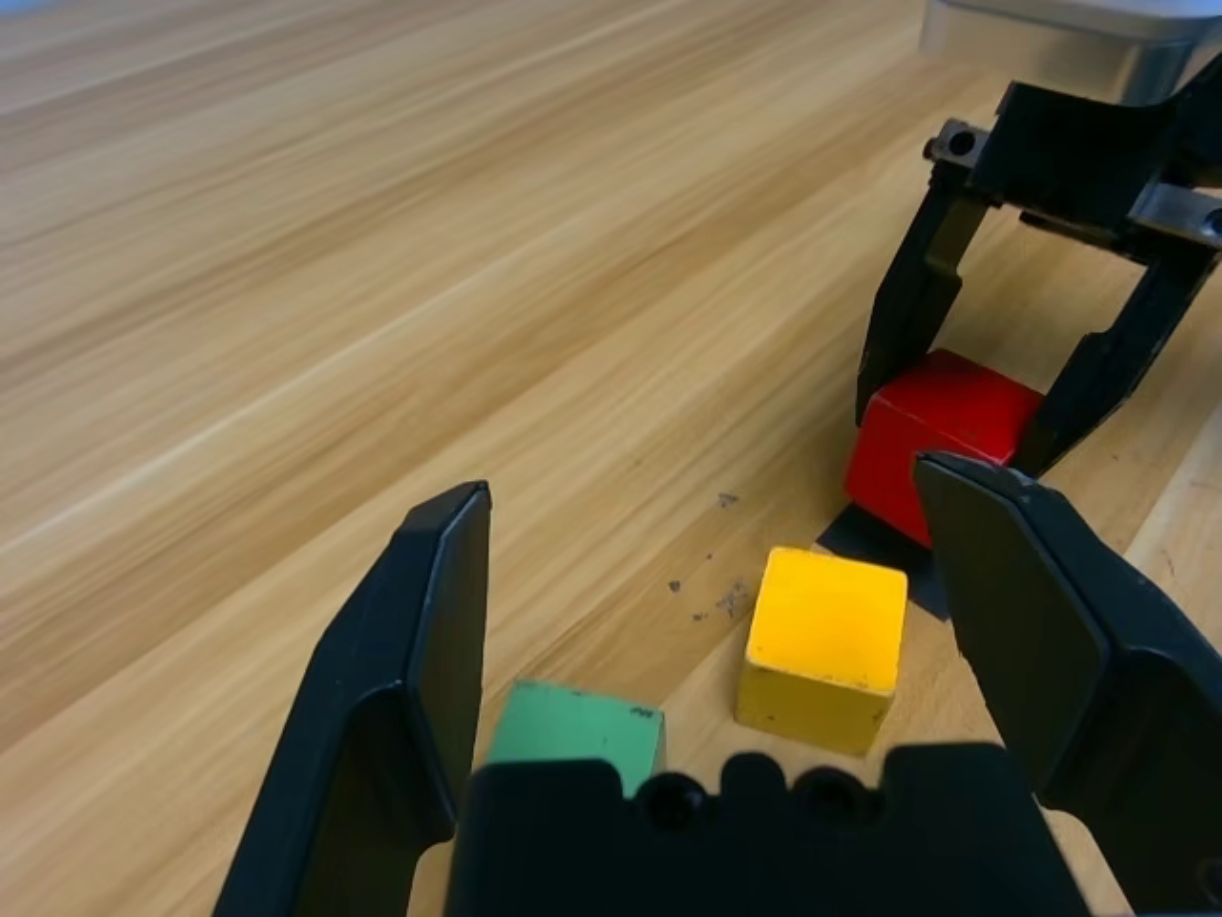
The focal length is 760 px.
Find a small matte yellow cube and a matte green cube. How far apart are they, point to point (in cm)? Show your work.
Small matte yellow cube: at (821, 669), depth ~ 18.0 cm
Matte green cube: at (548, 721), depth ~ 16.8 cm
Difference in the image plane ~ 6.5 cm
Depth difference = 18.0 - 16.8 = 1.2 cm
Straight-line distance = sqrt(difference in the image plane**2 + depth difference**2) = sqrt(6.5**2 + 1.2**2) = 6.6 cm
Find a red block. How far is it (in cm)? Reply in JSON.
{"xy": [948, 405], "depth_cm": 22.1}
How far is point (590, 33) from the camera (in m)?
0.552
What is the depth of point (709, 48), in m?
0.526
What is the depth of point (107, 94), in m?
0.508
